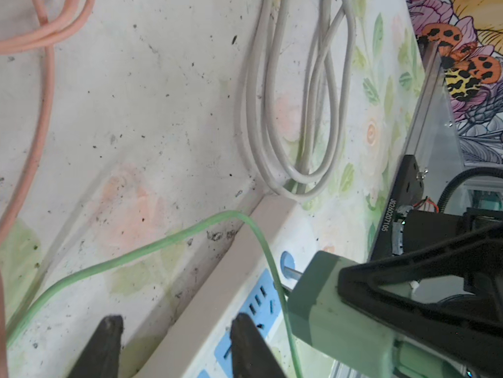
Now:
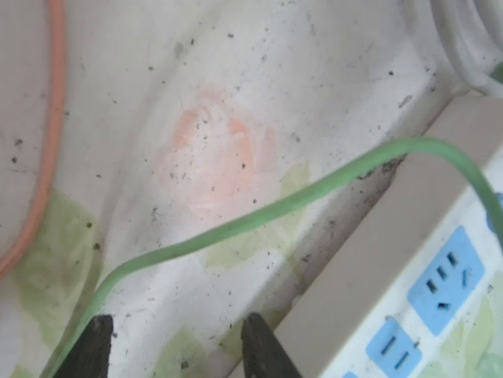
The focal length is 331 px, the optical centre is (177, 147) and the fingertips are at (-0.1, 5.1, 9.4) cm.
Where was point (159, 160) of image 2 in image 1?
[90, 207]
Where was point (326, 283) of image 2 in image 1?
[189, 314]
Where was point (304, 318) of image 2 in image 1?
[173, 340]
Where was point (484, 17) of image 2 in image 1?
[276, 152]
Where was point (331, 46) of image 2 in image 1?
[198, 153]
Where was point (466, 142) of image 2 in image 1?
[268, 220]
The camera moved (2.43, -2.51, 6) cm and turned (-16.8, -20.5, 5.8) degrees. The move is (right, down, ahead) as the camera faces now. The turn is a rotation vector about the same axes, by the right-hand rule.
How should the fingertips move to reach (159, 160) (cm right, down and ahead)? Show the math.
Same point in image 1: (90, 207)
Lens distortion: small
Corrected for the turn = (90, 207) rotated by (16.8, 20.5, -5.8) degrees = (213, 110)
Shift in x = 213 − 159 = 54 px
Pixels from centre = 213 − 177 = 36 px
Depth = (focal length × move right − pixels from centre × move ahead) / shift = (331 × 2.43 − 36 × 6) / 54 = (804.33 − 216) / 54 = 588.33 / 54 = 10.9 cm
Right of the camera = (x − centre x) × depth / focal length = (159 − 177) × 10.9 / 331 = -0.6 cm
Down from the camera = (y − centre y) × depth / focal length = (160 − 147) × 10.9 / 331 = 0.4 cm
From the fingertips = (right, down, depth) − fingertips = (-0.6, 0.4, 10.9) − (-0.1, 5.1, 9.4) = (-0.5, -4.7, 1.5) cm
Between the fingers? no
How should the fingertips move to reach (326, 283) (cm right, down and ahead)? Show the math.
Same point in image 1: (189, 314)
Lens distortion: small, but non-square pixels can throw off triangulation
Depth ≈ 13.4 cm
Right of the camera ≈ 6.0 cm
Down from the camera ≈ 5.2 cm
From the fingertips = (right, down, depth) − fingertips = (6.0, 5.2, 13.4) − (-0.1, 5.1, 9.4) = (6.1, 0.1, 4.0) cm
Between the fingers? no
